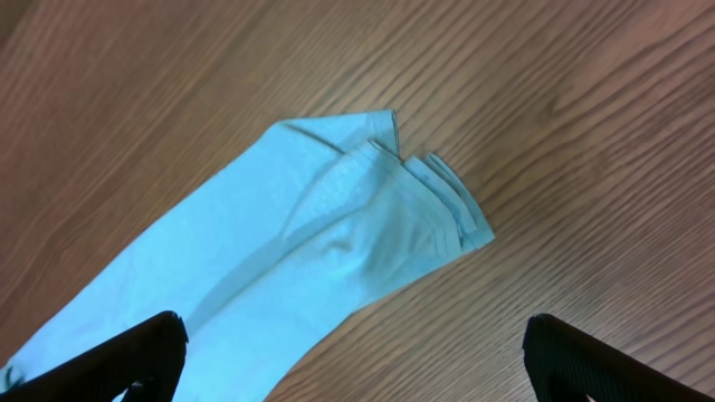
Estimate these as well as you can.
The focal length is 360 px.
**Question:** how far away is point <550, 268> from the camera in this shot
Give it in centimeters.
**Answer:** 25.9

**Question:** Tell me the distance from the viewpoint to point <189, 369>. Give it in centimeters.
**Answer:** 32.9

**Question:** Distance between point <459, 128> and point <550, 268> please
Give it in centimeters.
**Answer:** 11.9

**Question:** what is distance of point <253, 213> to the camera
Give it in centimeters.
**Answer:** 30.1

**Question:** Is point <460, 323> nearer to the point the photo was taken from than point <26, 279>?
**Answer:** yes

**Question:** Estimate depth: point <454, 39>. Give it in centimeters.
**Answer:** 25.5

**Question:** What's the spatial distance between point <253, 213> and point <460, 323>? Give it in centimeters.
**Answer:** 18.6

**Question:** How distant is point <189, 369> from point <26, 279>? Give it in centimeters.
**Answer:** 19.5

